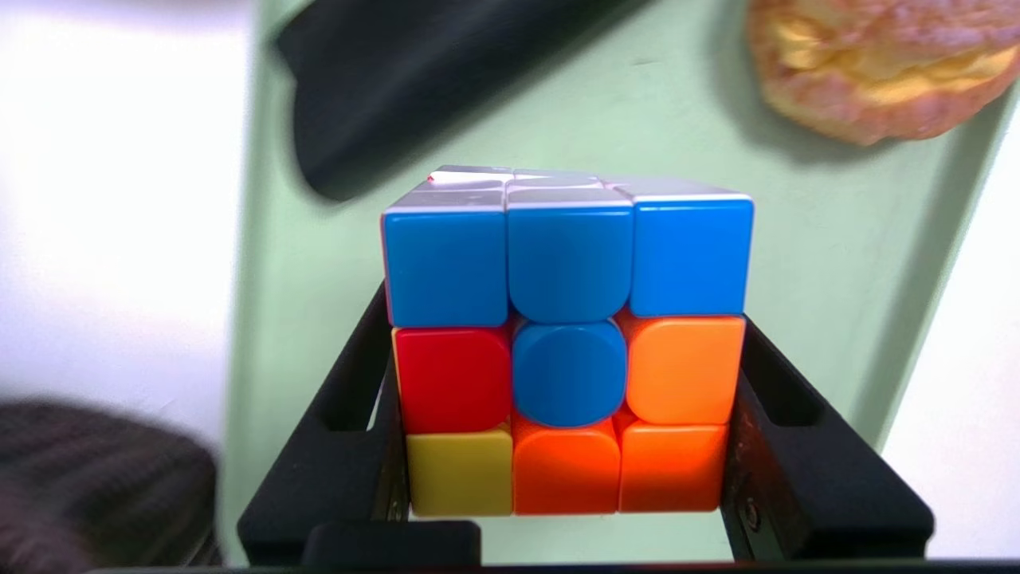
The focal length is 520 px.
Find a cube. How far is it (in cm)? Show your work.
Pixel: (567, 343)
Edge pixels: (513, 373), (625, 373)
Size in pixels = 625 - 513 = 112 px
Real size ~ 1.9 cm
Distance from the camera = focal length * real size / size in pixels = 520 * 1.9 / 112 = 8.8 cm
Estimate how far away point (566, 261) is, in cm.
8.3
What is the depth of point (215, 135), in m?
0.234
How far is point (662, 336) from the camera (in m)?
0.089
